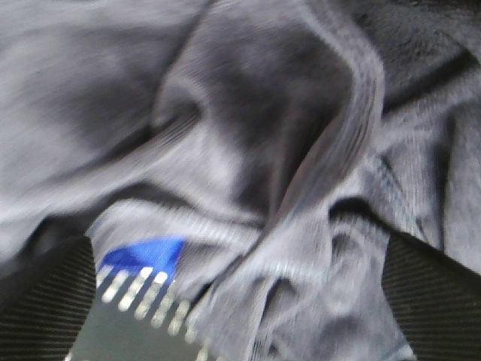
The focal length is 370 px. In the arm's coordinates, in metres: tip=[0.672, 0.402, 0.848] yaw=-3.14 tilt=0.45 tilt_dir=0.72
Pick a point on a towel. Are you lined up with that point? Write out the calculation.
Towel: pixel (248, 135)
Spot straight below the gripper: (286, 154)
Gap right in the image ~ -0.018 m
Gap up in the image ~ 0.006 m
Image right, in the arm's axes = (cos(yaw), sin(yaw)) = (cos(-3.14), sin(-3.14)) = (-1.000, -0.002)
Image up, in the arm's axes = (-sin(yaw), cos(yaw)) = (0.002, -1.000)
Move = gap right * image right + gap up * image up = -0.018 * (-1.000, -0.002) + 0.006 * (0.002, -1.000) = (0.018, -0.006) m
Goal = tip + move = (0.672, 0.402) + (0.018, -0.006) = (0.690, 0.396) m
Length of the move = sqrt(0.018**2 + (-0.006)**2) = 0.019 m
Lined up (within 0.02 m)? 0.019 < 0.02, so yes
